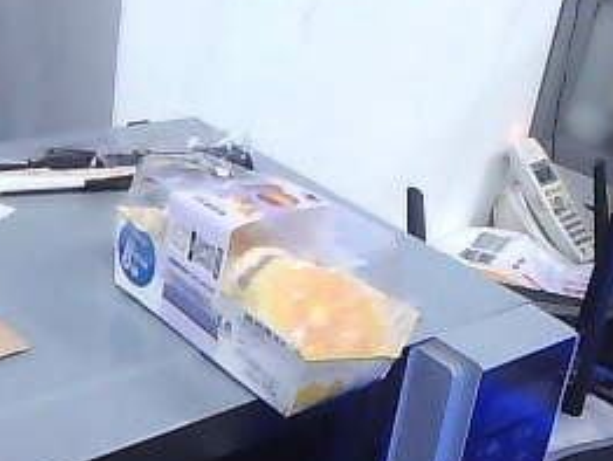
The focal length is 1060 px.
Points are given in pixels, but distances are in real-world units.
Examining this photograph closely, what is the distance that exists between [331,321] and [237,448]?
0.07 m

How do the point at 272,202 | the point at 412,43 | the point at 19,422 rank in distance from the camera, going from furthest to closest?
the point at 412,43
the point at 272,202
the point at 19,422

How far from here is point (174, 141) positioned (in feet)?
2.20

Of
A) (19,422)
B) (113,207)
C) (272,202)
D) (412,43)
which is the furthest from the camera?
(412,43)

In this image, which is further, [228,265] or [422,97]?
[422,97]

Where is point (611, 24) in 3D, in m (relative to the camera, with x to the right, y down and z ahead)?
(0.379, -0.257, 1.345)

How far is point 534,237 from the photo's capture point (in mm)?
1208

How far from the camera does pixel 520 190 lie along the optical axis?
122.2cm

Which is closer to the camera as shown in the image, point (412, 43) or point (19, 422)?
point (19, 422)

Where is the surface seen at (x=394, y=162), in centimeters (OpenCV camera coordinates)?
(9.0, -7.0, 109.1)

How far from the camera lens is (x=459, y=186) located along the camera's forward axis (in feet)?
3.92

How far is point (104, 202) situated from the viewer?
1.868 ft

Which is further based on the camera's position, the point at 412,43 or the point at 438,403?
the point at 412,43

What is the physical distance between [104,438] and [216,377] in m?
0.06

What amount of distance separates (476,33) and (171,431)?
0.79 metres

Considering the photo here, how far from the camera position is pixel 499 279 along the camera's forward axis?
3.588ft

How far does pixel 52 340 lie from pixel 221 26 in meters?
0.47

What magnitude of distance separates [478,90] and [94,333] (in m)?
0.78

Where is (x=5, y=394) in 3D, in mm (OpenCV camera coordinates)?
(-114, 62, 399)

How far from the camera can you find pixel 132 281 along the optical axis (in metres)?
0.47

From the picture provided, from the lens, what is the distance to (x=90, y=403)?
40.4 cm

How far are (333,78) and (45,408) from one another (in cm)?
62.6

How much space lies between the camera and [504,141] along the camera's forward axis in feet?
4.01
